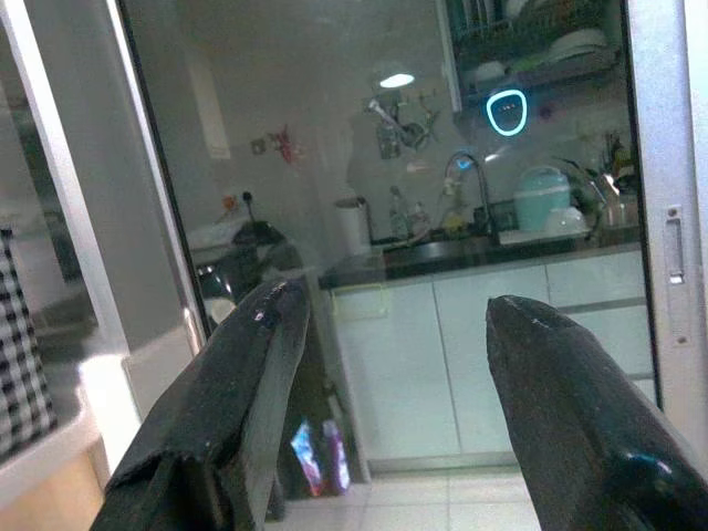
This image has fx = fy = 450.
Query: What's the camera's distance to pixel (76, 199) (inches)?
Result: 21.9
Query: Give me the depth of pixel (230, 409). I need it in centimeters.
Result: 6.1
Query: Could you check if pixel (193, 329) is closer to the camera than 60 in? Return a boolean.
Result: True
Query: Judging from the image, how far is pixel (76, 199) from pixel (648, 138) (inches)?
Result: 27.3
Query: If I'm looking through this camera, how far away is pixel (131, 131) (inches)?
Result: 26.2
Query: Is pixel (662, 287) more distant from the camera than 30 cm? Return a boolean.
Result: True
